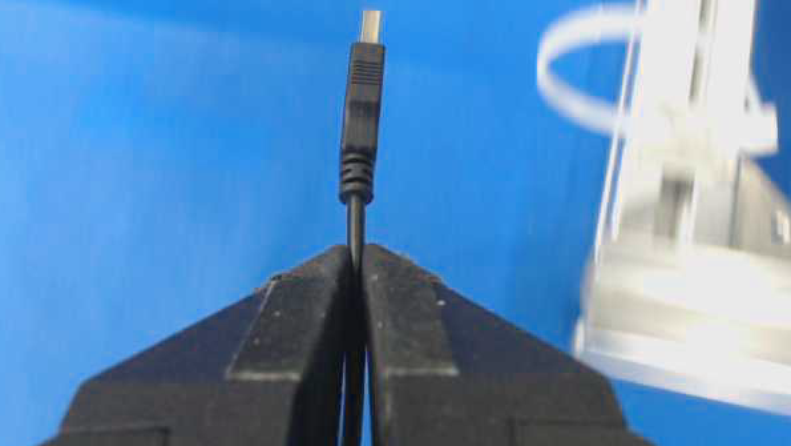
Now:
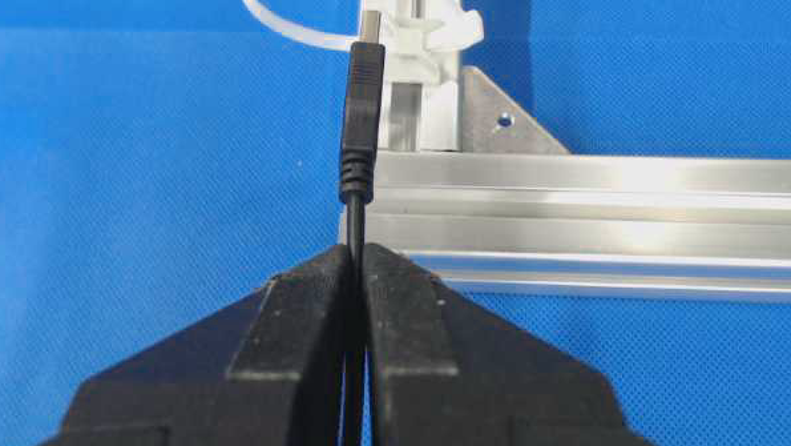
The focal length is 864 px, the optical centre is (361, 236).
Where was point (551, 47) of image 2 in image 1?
out of view
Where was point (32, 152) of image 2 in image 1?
[254, 165]
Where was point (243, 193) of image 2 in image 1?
[468, 248]
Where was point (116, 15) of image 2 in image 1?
[353, 32]
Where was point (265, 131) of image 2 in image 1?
[497, 184]
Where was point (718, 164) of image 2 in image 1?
out of view
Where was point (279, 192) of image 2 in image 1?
[506, 254]
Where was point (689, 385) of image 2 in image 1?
out of view
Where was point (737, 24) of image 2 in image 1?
out of view
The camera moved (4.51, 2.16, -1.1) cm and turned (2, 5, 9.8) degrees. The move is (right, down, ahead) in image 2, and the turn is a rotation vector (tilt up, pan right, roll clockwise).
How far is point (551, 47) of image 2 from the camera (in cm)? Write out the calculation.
Same point in image 1: out of view, so can't triangulate
Depth ≈ 27.3 cm
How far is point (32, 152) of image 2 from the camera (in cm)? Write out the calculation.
Same point in image 1: (254, 165)
Lens distortion: small
Corrected for the turn = (254, 165) rotated by (-2, -5, -9.8) degrees = (169, 220)
Disparity in x = 169 - 32 = 137 px
Pixels from centre = 169 - 361 = -192 px
Depth = (focal length × move right - pixels from centre × move ahead) / disparity = (864 × 4.51 - (-192) × (-1.1)) / 137 = (3896.64 - 211.2) / 137 = 3685.44 / 137 = 26.9 cm
